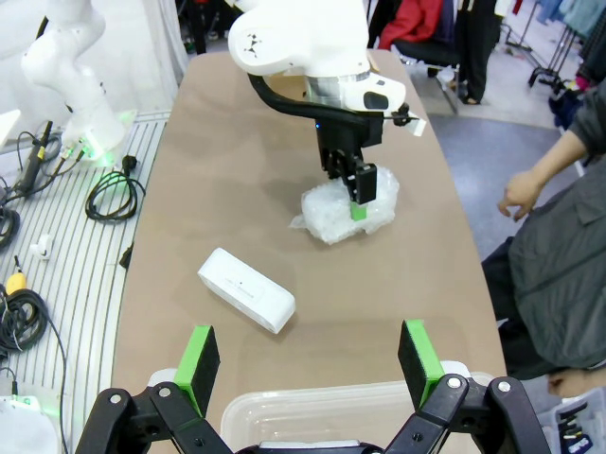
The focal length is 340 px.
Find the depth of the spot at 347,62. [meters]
Roughly 0.374 m.
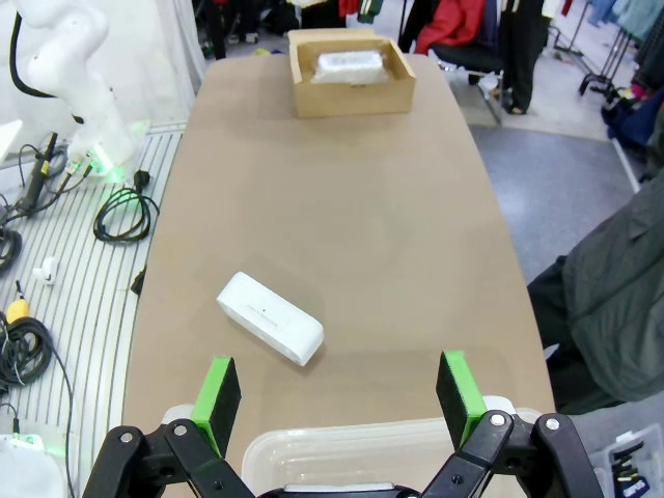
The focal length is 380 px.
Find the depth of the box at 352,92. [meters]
Roughly 0.704 m.
